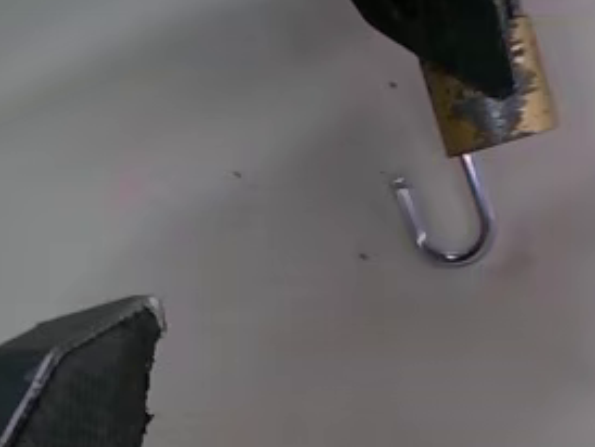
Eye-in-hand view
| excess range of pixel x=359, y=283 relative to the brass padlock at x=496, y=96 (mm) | 31 |
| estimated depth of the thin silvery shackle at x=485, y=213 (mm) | 184 |
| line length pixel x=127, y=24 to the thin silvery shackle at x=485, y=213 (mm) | 91 |
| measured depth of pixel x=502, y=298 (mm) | 176 |
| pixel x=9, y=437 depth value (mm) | 68 |
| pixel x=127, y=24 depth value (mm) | 200 |
